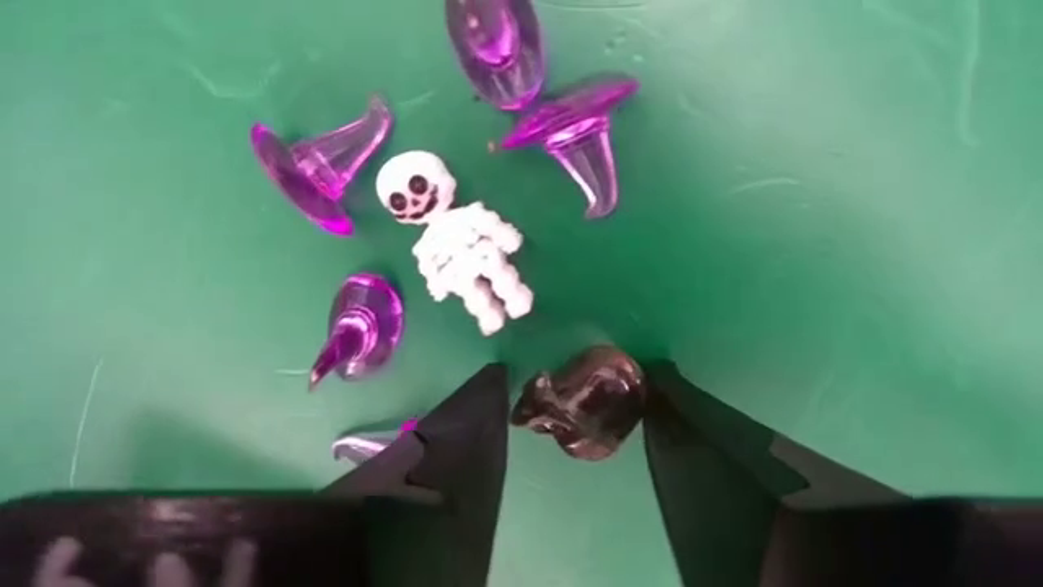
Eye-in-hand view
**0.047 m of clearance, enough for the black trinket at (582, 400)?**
Yes

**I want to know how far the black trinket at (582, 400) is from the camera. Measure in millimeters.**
Roughly 95 mm from the viewpoint.

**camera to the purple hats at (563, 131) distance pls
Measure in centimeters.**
Its depth is about 8.9 cm.

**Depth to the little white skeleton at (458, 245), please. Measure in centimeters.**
It's about 9.5 cm away.

